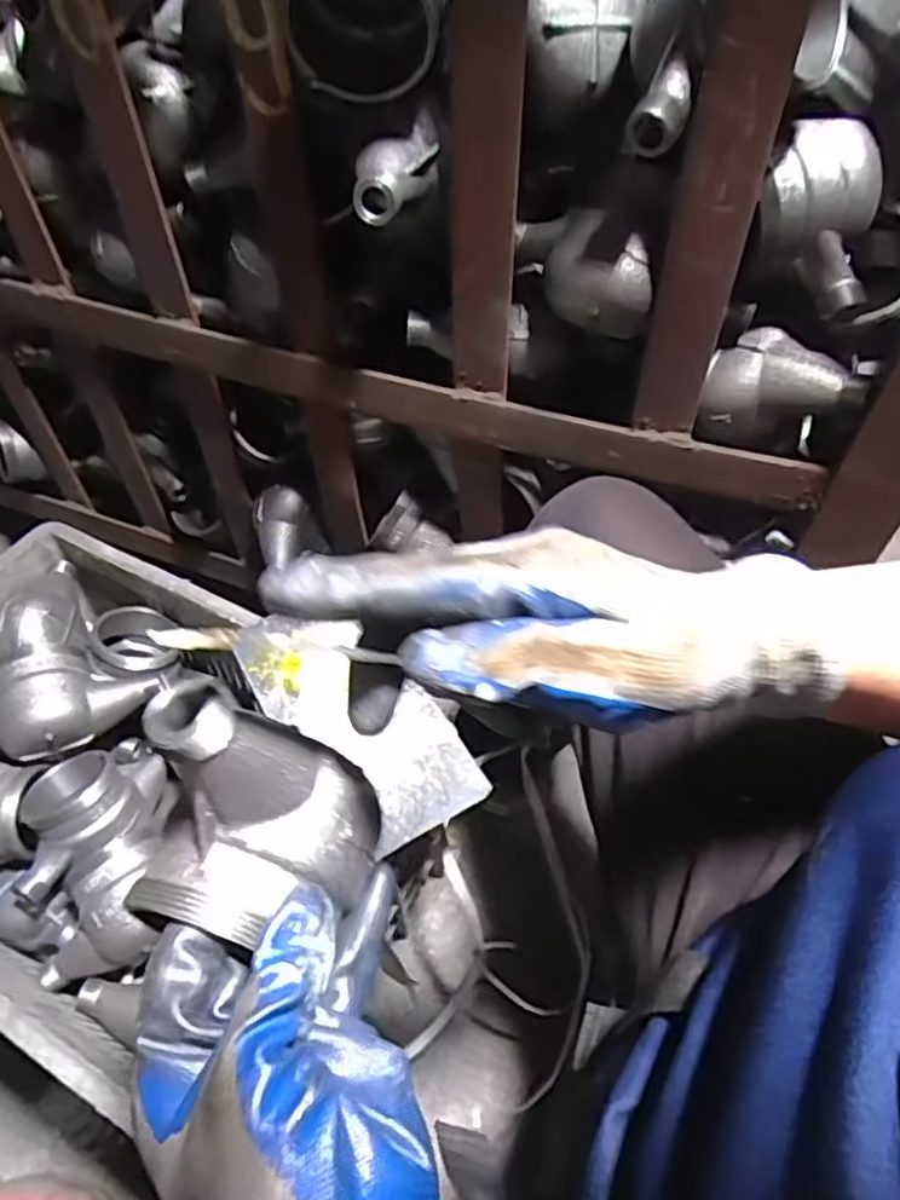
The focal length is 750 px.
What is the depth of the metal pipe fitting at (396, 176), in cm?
42.7
